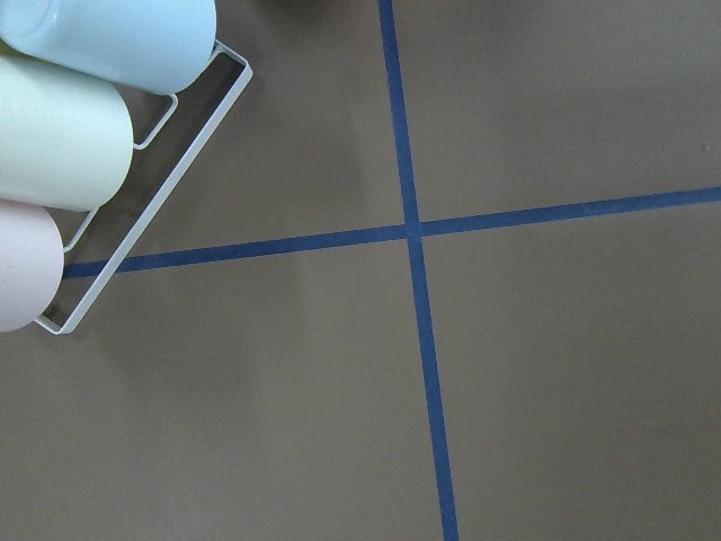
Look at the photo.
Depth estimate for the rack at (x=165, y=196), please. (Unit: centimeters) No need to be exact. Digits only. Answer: 36
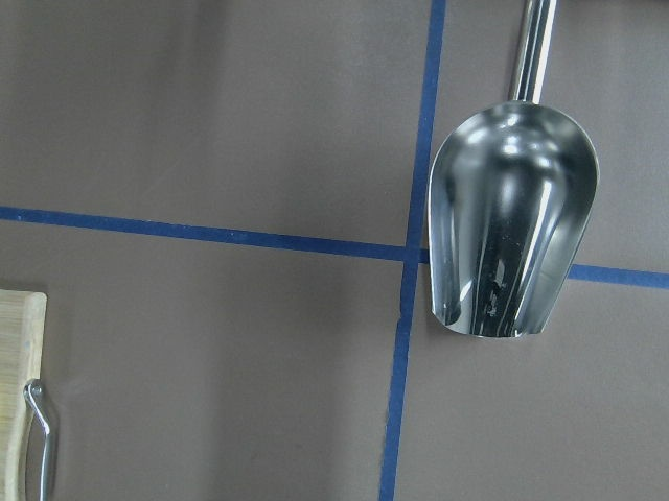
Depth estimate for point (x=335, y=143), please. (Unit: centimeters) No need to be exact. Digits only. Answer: 34
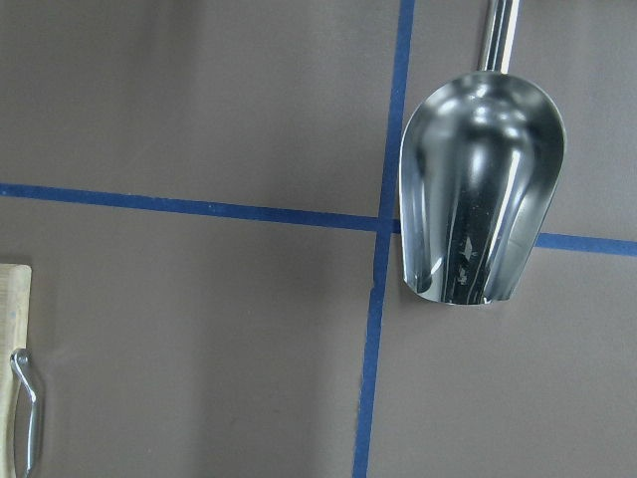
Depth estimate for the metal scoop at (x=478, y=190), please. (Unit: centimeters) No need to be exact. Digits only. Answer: 29
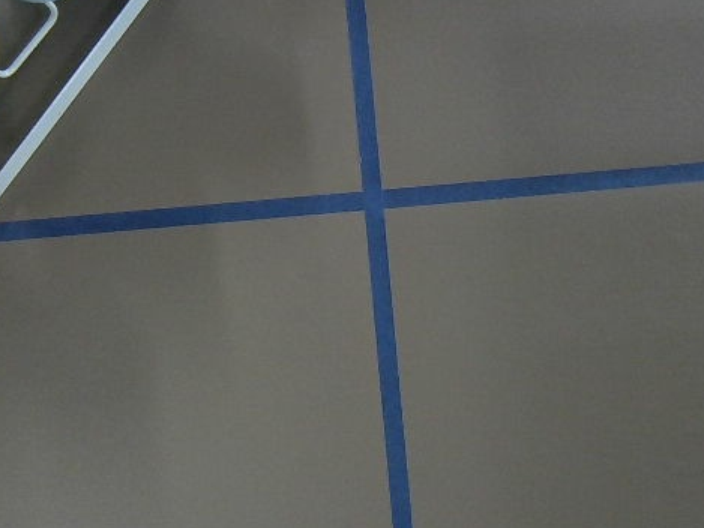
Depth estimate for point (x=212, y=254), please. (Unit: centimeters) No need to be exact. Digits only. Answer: 35
